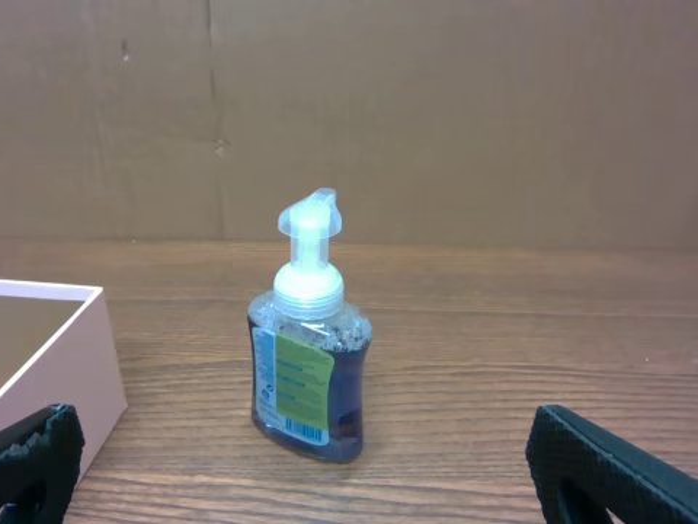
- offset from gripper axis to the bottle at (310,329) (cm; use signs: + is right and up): [0.6, -8.0]
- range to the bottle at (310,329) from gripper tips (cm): 18.1
